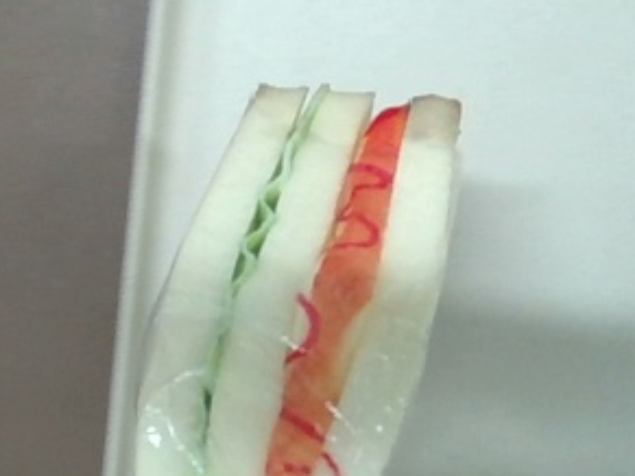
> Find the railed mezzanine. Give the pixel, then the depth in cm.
I don't see the railed mezzanine anywhere in the frame.
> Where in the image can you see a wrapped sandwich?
(304,350)
